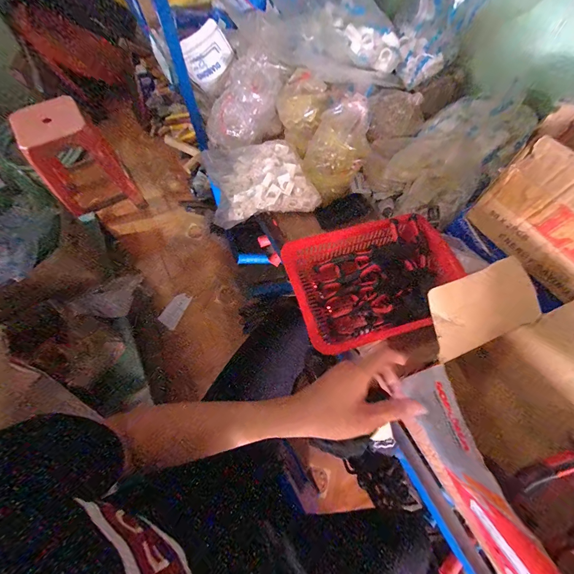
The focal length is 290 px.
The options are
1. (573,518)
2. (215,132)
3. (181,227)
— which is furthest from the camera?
(181,227)

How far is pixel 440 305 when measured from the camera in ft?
0.99

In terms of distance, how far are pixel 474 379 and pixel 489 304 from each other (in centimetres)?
12.8

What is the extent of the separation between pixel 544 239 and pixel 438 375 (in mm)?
262

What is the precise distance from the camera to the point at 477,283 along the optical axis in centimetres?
30.1

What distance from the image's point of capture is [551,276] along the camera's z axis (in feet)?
1.34

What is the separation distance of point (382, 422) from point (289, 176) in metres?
0.44

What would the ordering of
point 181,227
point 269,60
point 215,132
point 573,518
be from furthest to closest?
point 181,227 → point 215,132 → point 269,60 → point 573,518

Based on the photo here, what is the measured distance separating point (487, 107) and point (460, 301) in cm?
40.3

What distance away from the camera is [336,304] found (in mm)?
517

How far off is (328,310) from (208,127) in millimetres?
496

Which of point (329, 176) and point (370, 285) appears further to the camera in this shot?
point (329, 176)

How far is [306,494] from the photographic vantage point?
999 mm

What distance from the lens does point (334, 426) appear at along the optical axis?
34.6cm

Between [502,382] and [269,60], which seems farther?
[269,60]

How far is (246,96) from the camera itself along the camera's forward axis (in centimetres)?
60.7

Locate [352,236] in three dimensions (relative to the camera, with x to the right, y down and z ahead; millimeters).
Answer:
(120, -92, 534)

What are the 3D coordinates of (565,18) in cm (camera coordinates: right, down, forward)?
(42.1, -40.6, 44.0)

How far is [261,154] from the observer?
1.962 feet

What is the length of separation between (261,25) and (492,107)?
454 millimetres

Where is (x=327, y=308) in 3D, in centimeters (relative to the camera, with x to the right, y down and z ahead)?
(7.2, 3.7, 51.5)

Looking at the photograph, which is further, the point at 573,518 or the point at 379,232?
the point at 379,232

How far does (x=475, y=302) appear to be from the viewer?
0.30 metres
